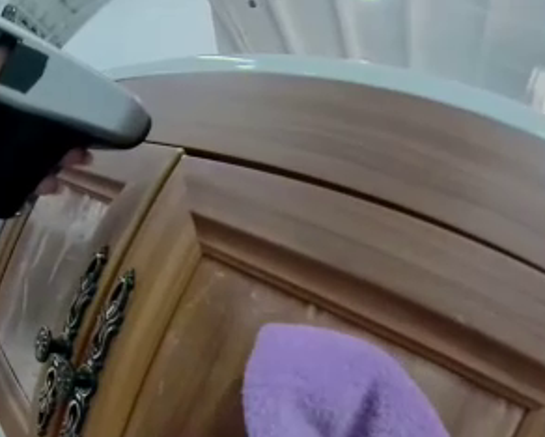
From the lens, the point at 206,150 is about 180 millimetres away.
The straight-line distance between the point at 206,150 and the point at 310,370 is 145 millimetres.
The actual distance between the point at 460,385 and the point at 256,402 is close to 74 millimetres.
Along the camera's viewing axis, the point at 460,385 is 74 millimetres out.
The point at 256,402 lies at roughly 72 millimetres from the camera.
The point at 310,370 sits 80 millimetres from the camera.
